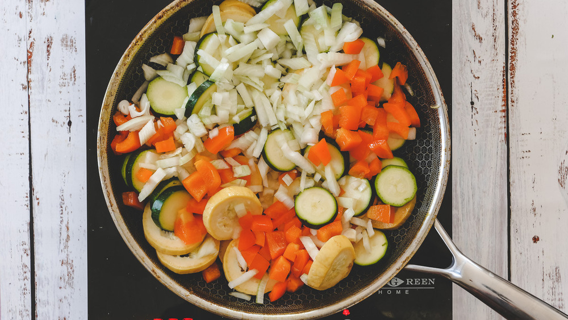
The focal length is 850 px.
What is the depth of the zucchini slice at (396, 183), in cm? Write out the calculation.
Opposite edges: (374, 185), (416, 185)
Actual size ≈ 3.8 cm
Size in pixels = 416 - 374 = 42 px
Depth = focal length · actual size / size in pixels = 850 · 3.8 / 42 = 76.9 cm
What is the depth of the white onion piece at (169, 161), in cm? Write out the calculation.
Opposite edges: (156, 163), (179, 158)
Actual size ≈ 2.1 cm
Size in pixels = √((179 - 156)² + (163 - 158)²) = 24 px
Depth = focal length · actual size / size in pixels = 850 · 2.1 / 24 = 74.4 cm
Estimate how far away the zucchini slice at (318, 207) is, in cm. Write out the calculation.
Opposite edges: (294, 207), (338, 207)
Actual size ≈ 3.9 cm
Size in pixels = 338 - 294 = 44 px
Depth = focal length · actual size / size in pixels = 850 · 3.9 / 44 = 75.3 cm
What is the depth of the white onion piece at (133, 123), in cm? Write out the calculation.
Opposite edges: (116, 129), (154, 118)
Actual size ≈ 3.4 cm
Size in pixels = √((154 - 116)² + (129 - 118)²) = 40 px
Depth = focal length · actual size / size in pixels = 850 · 3.4 / 40 = 72.2 cm
